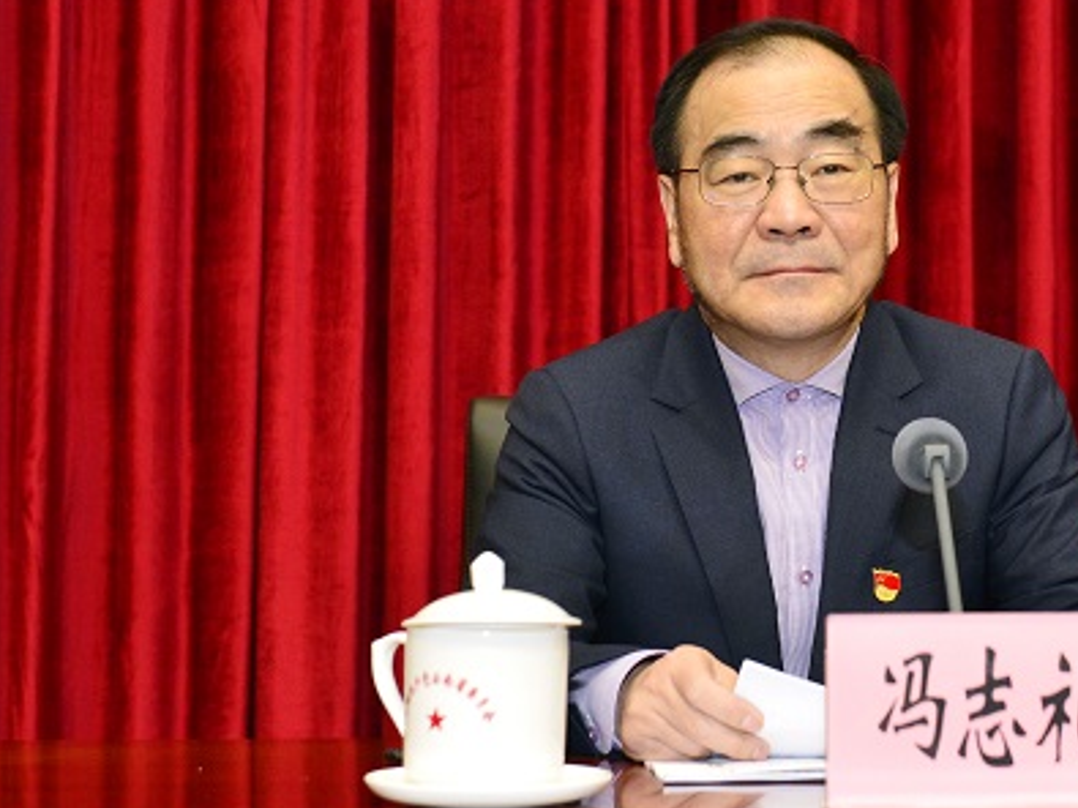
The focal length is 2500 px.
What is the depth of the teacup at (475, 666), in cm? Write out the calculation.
Edge pixels: (478, 554), (477, 781)
Physical size ≈ 12.8 cm
Size in pixels = √((478 − 477)² + (781 − 554)²) = 227 px
Depth = focal length × physical size ÷ size in pixels = 2500 × 12.8 ÷ 227 = 141.0 cm
